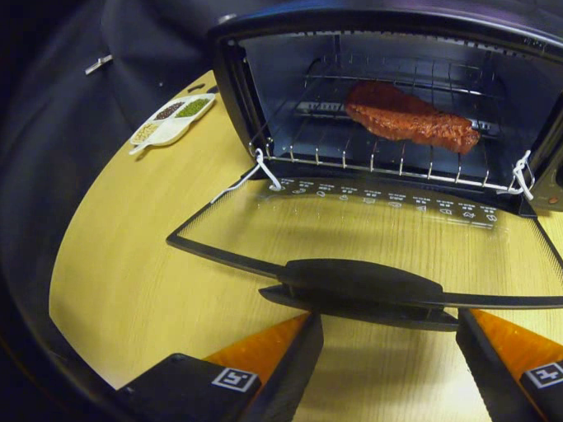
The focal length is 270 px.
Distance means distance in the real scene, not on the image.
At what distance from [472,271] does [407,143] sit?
157 mm

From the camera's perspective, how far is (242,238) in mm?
254

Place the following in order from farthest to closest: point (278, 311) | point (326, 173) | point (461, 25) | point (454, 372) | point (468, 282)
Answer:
point (326, 173) → point (278, 311) → point (468, 282) → point (454, 372) → point (461, 25)

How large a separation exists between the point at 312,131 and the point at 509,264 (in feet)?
0.829

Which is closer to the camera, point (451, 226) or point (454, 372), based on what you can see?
point (454, 372)

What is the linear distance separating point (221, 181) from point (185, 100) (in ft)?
0.964

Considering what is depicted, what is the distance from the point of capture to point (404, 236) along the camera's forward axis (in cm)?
20.6

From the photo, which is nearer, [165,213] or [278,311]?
[278,311]

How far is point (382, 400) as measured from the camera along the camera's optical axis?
0.466 ft

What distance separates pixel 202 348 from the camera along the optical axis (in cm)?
21.2

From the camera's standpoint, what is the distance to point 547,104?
0.105m

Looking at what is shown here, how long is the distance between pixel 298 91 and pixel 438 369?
0.338 meters

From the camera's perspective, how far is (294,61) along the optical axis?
25.0 centimetres

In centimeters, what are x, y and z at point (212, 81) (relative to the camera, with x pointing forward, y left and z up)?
(53.4, 18.6, 31.9)

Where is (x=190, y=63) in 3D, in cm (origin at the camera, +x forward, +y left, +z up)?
(69.3, 34.0, 49.5)

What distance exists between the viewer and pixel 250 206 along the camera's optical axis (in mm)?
273

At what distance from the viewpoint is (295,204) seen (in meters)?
0.256

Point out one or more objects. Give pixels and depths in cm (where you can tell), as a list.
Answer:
- wooden bench (124,270)
- door handle (358,287): 14.6 cm
- small white condiment tray (171,120): 43.3 cm
- wire rack (371,147)
- reddish-brown steak (412,118)
